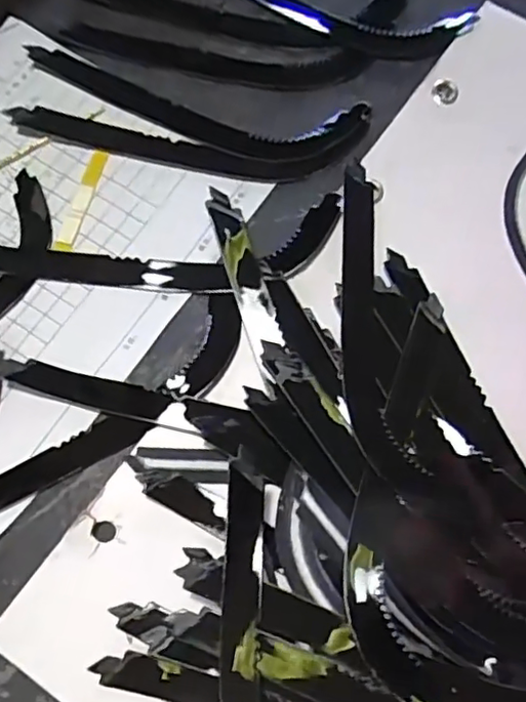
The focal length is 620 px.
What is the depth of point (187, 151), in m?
0.36
